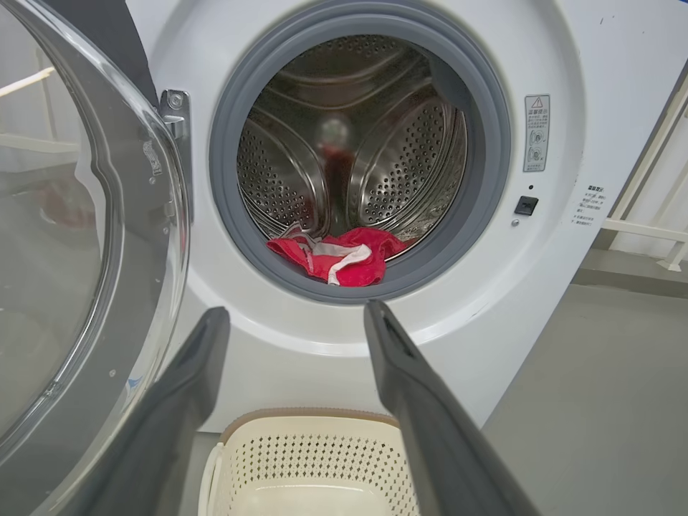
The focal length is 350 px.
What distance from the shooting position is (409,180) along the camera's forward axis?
27.53 inches

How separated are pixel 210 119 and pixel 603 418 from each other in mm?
919

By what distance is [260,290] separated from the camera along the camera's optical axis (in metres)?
0.429

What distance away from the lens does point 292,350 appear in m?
0.462

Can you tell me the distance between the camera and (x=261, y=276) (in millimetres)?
422

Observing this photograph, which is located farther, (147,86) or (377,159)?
(377,159)

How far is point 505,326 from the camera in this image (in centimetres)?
47.9

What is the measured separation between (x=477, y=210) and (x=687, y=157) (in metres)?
1.199

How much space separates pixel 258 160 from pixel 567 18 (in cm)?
48.5

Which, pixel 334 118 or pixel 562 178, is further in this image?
pixel 334 118

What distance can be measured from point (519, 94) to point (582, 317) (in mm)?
994

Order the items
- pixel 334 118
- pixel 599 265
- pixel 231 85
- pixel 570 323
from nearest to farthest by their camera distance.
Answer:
1. pixel 231 85
2. pixel 334 118
3. pixel 570 323
4. pixel 599 265

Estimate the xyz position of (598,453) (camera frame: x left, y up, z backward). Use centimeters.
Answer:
(-46.7, -35.9, -68.4)

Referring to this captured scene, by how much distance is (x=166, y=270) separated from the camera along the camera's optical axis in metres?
0.231

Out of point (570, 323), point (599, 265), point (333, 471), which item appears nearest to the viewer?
point (333, 471)

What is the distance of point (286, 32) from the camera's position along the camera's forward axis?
0.980 ft

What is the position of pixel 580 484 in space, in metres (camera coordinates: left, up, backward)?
(-0.395, -0.379, -0.621)

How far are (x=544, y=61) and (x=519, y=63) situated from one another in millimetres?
23

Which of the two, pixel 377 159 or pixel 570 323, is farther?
pixel 570 323

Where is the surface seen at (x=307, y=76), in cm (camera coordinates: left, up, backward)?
(6.0, 30.0, -57.3)

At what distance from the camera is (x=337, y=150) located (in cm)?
67.1

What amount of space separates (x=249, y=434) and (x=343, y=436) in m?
0.134

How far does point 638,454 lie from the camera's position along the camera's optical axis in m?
0.697
